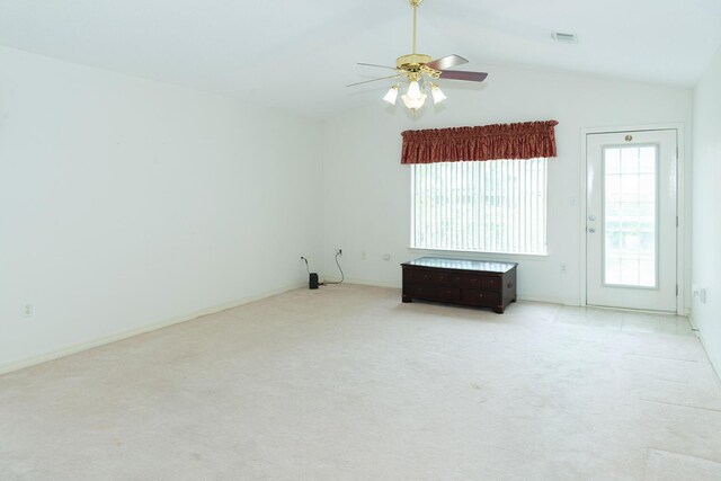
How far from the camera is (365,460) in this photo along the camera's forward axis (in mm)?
2467

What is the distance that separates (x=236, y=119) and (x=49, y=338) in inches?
123

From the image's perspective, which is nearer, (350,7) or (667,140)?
(350,7)

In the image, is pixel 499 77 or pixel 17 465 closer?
pixel 17 465

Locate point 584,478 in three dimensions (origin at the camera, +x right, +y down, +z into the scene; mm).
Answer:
(1049, 1115, 2279)

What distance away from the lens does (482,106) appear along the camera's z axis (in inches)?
247

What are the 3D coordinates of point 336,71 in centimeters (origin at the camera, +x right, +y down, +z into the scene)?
(-28, -196, 565)

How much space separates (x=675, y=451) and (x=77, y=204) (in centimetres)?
466

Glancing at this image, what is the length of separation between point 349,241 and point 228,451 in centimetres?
504

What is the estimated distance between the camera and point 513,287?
233 inches

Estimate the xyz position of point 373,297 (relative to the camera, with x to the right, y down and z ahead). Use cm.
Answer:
(17, 76, 639)

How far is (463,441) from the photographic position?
2.65 m

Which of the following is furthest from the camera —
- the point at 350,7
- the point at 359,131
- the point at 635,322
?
the point at 359,131

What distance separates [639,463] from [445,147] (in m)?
4.69

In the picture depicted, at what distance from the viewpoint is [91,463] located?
8.00ft

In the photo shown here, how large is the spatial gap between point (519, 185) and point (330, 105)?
2.79 metres

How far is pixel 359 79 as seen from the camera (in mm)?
6031

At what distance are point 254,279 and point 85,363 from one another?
8.41ft

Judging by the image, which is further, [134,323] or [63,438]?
[134,323]

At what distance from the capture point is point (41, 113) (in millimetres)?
3945

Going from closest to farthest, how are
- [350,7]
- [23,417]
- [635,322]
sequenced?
[23,417]
[350,7]
[635,322]

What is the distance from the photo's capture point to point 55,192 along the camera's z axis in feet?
13.4

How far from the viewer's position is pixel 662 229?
17.5ft
